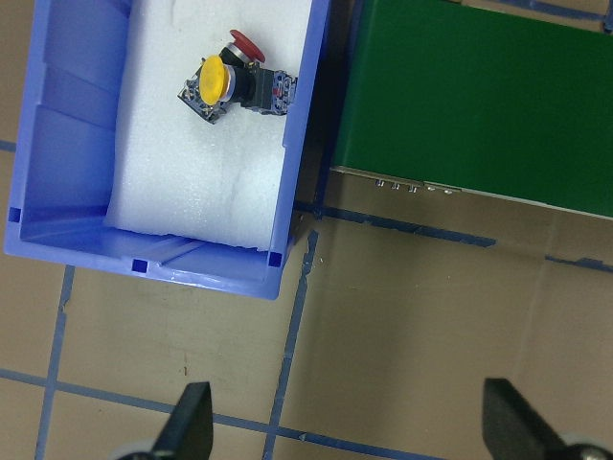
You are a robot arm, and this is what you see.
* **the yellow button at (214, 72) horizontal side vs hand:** Left
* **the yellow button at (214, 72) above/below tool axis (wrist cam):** Up: 6.4 in
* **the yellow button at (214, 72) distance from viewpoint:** 13.8 in
